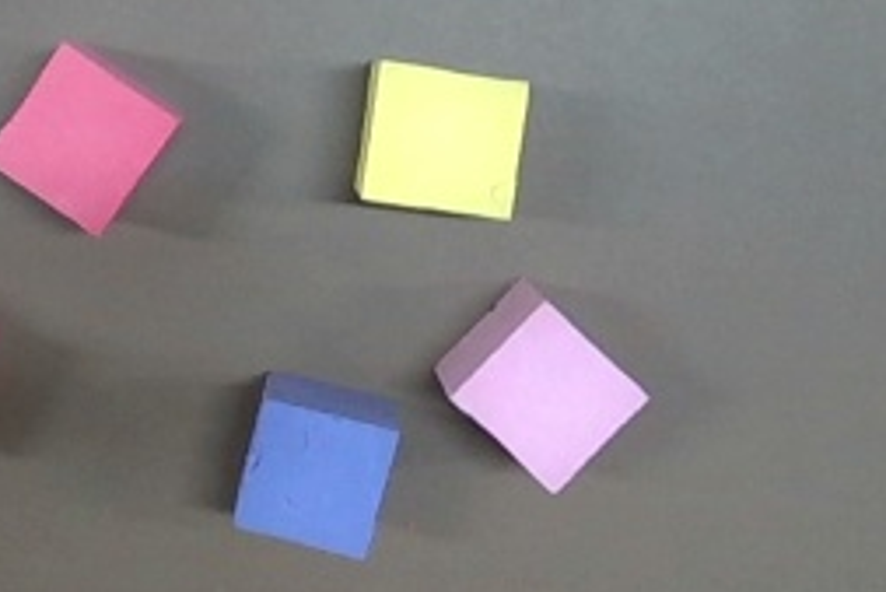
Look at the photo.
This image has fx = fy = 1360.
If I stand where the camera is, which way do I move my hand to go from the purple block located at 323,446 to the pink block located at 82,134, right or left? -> left
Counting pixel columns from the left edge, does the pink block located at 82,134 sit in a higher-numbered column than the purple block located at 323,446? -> no
